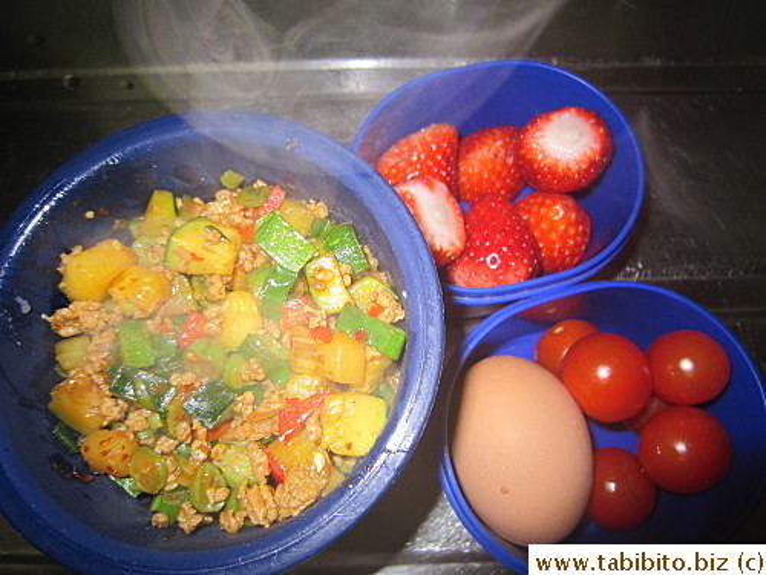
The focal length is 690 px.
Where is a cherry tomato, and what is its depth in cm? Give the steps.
Pixel: (685, 450)
Edges: (639, 439), (731, 460)
Apparent size = sqrt((731 - 639)**2 + (460 - 439)**2) = 94 px
True size ~ 2.9 cm
Distance = focal length * true size / apparent size = 690 * 2.9 / 94 = 21.3 cm
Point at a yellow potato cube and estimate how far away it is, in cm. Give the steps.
Pixel: (95, 270)
Edges: (63, 292), (127, 247)
Apparent size = sqrt((127 - 63)**2 + (292 - 247)**2) = 78 px
True size ~ 2.1 cm
Distance = focal length * true size / apparent size = 690 * 2.1 / 78 = 18.6 cm
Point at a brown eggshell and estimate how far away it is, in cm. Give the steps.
Pixel: (521, 451)
Edges: (497, 356), (546, 542)
Apparent size = sqrt((546 - 497)**2 + (542 - 356)**2) = 192 px
True size ~ 5.7 cm
Distance = focal length * true size / apparent size = 690 * 5.7 / 192 = 20.5 cm
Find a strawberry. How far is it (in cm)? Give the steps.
Pixel: (564, 149)
Edges: (520, 166), (610, 132)
Apparent size = sqrt((610 - 520)**2 + (166 - 132)**2) = 96 px
True size ~ 3.3 cm
Distance = focal length * true size / apparent size = 690 * 3.3 / 96 = 23.7 cm
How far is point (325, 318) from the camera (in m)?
0.183
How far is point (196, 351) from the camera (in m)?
0.183
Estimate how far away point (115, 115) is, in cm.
27.9
